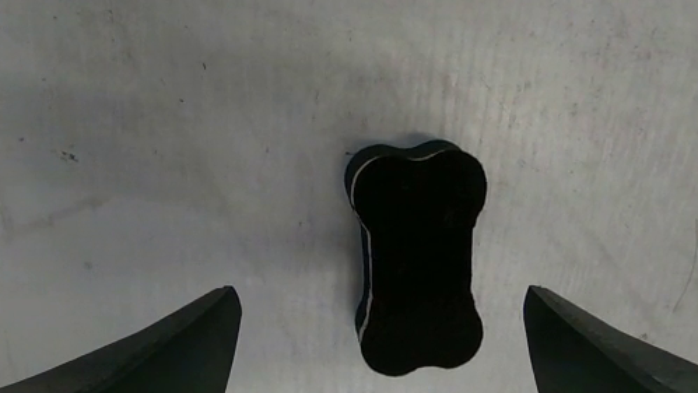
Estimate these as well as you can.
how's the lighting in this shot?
fairly dim, with soft shadows
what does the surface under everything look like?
pale greyish white with small marks
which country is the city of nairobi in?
nairobi is in kenya.
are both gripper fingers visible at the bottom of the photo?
yes, one on each side
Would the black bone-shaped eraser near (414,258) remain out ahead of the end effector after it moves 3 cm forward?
nope
